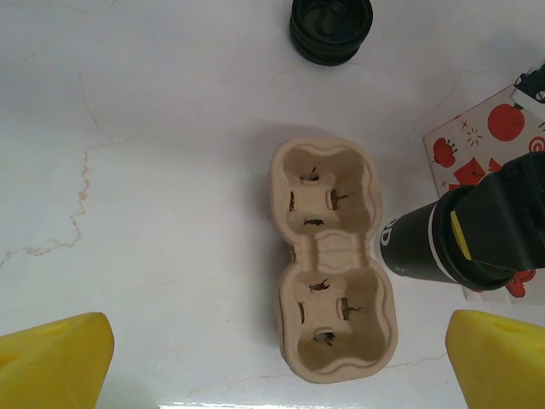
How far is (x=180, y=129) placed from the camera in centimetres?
33.1

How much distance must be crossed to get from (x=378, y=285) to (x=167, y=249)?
19.2 cm

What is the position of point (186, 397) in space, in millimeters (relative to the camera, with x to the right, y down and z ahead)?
(-73, 164, 282)

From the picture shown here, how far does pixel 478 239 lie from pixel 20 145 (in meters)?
0.363

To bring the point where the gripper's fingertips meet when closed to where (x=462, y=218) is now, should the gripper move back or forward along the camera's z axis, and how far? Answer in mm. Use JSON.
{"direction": "forward", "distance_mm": 130}

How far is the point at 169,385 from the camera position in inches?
11.01

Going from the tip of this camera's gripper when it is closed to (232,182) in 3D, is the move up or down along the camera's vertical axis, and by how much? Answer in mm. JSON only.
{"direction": "up", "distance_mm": 56}

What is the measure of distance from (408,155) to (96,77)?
0.354 meters

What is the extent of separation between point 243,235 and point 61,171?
6.70 inches

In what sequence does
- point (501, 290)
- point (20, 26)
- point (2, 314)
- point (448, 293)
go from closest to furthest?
point (2, 314) < point (20, 26) < point (501, 290) < point (448, 293)

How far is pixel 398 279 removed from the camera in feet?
1.215

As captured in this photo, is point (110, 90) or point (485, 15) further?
point (485, 15)

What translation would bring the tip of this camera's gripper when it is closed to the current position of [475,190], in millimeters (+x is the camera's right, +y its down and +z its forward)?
(127, -43, 117)

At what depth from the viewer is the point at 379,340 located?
29.3cm

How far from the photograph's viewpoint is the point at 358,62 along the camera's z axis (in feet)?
1.376

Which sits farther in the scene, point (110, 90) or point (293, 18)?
point (293, 18)

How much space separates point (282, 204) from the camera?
28.7 cm

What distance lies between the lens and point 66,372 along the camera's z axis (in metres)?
0.076

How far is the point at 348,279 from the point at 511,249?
154 millimetres

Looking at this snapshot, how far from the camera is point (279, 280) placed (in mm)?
282

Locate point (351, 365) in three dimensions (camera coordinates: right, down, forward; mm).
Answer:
(64, 133, 273)

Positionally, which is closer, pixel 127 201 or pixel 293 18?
pixel 127 201

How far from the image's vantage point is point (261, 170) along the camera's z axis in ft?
1.139

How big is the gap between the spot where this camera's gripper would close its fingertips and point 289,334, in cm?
18.4

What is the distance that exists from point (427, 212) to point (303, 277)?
12.3 centimetres

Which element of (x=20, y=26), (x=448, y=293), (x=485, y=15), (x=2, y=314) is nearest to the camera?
(x=2, y=314)

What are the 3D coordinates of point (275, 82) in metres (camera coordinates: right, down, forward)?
(0.003, -0.137, 0.375)
